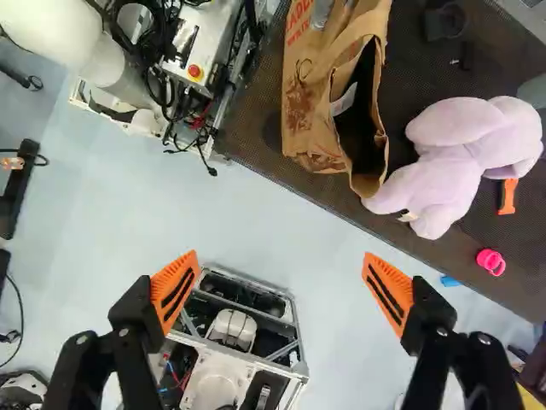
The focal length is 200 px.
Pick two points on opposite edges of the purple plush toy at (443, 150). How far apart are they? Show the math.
Actual size: about 18.8 cm
Endpoints: (418, 115), (475, 193)
Apparent size = sqrt((475 - 418)^2 + (193 - 115)^2) = 97 px
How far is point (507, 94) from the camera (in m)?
0.48
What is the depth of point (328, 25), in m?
0.28
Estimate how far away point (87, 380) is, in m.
0.09
